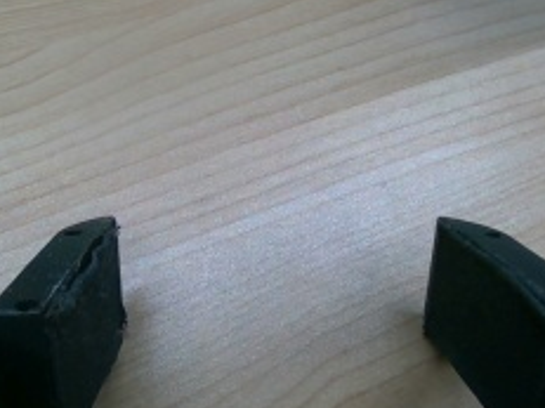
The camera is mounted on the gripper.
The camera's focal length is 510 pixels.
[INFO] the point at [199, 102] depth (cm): 13.7
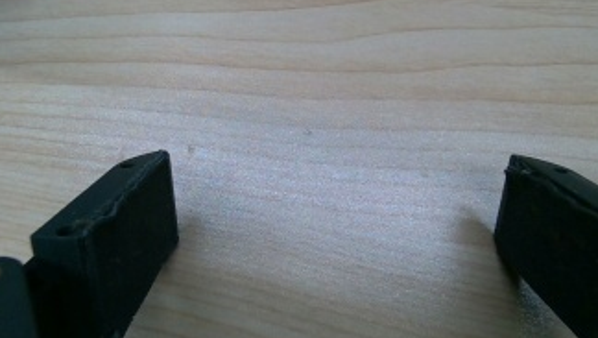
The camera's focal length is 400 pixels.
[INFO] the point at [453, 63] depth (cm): 12.5
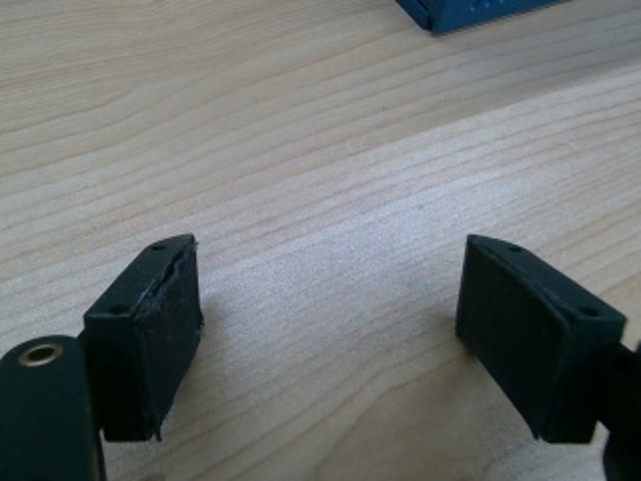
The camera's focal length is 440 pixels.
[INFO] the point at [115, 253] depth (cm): 11.3
